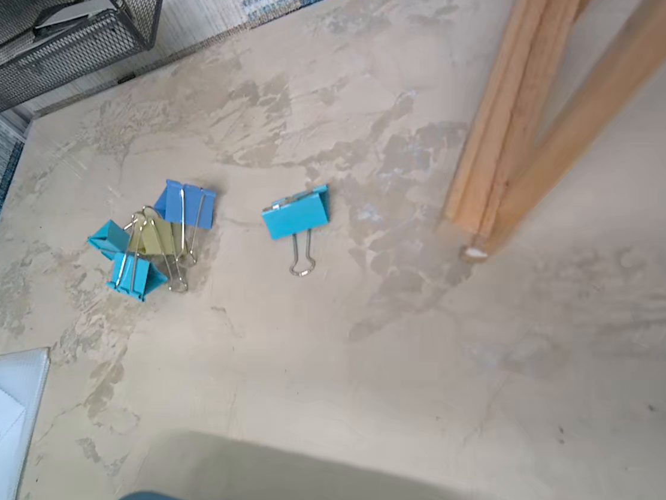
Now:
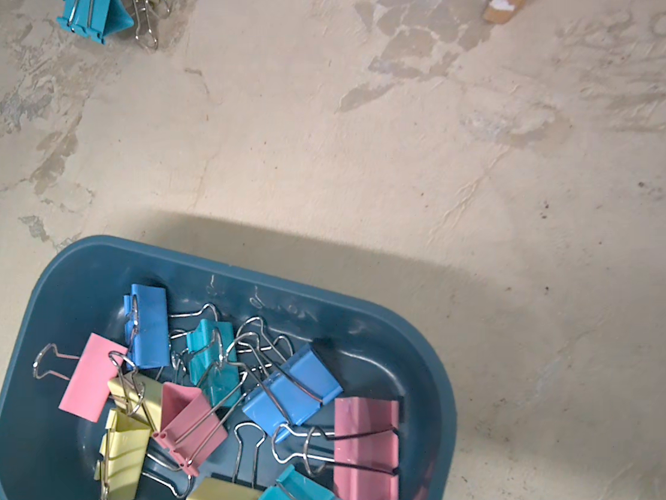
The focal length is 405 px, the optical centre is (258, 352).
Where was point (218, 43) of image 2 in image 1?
[238, 285]
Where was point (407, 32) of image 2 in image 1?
[397, 272]
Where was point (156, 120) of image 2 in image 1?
[190, 351]
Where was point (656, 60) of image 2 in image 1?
[631, 291]
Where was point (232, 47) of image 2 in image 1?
[249, 288]
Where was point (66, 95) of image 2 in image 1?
[114, 330]
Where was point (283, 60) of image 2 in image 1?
[294, 298]
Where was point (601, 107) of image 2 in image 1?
[590, 334]
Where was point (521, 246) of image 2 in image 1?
[545, 471]
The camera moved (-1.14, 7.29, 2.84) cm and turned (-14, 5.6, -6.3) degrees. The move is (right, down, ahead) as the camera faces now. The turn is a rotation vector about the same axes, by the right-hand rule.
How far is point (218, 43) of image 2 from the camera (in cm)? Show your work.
Same point in image 1: (238, 285)
Lens distortion: small, but non-square pixels can throw off triangulation
Depth ≈ 30.4 cm
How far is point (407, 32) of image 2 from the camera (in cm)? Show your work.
Same point in image 1: (397, 272)
Lens distortion: small, but non-square pixels can throw off triangulation
Depth ≈ 25.5 cm
